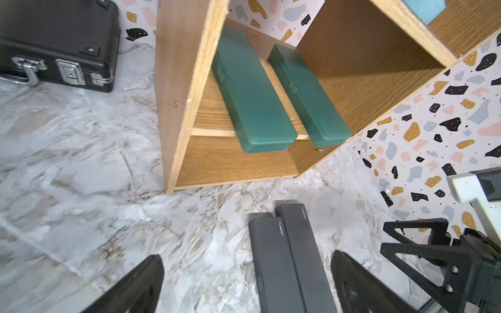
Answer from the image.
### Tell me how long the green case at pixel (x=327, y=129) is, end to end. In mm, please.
Approx. 195 mm.

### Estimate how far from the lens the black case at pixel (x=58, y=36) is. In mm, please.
Approx. 283 mm.

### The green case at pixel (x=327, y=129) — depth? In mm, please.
Approx. 254 mm.

